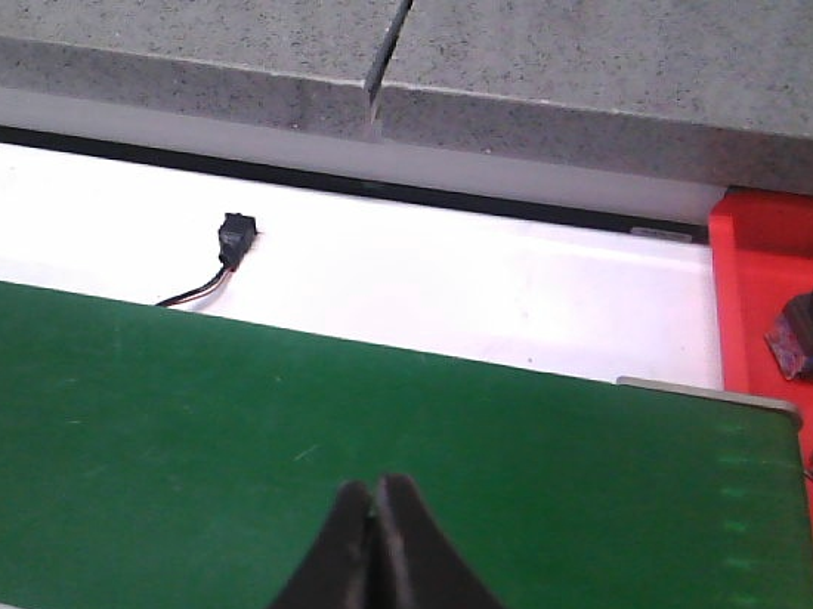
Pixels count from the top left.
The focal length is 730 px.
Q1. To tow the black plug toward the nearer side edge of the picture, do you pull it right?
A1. no

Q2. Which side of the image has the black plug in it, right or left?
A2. left

